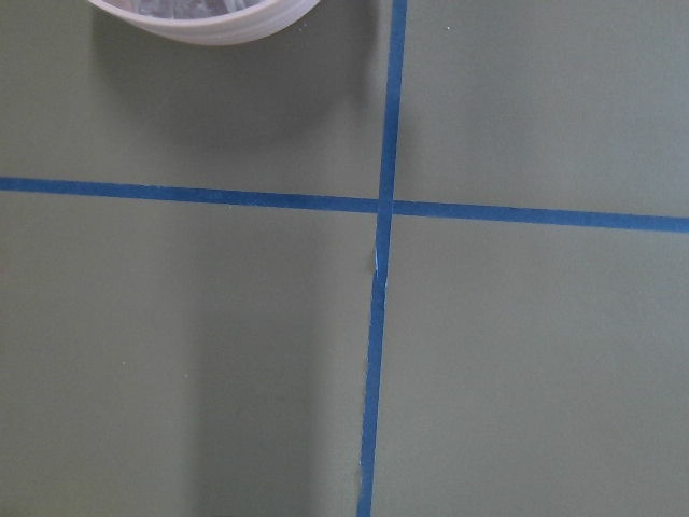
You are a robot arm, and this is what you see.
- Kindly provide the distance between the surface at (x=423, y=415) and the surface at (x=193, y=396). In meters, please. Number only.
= 0.162
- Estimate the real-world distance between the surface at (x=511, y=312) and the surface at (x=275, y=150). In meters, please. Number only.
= 0.198
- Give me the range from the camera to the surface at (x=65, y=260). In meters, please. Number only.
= 0.358
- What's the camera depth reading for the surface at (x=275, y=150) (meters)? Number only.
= 0.349
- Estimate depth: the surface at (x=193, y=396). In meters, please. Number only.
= 0.353
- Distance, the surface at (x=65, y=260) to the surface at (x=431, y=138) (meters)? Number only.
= 0.274
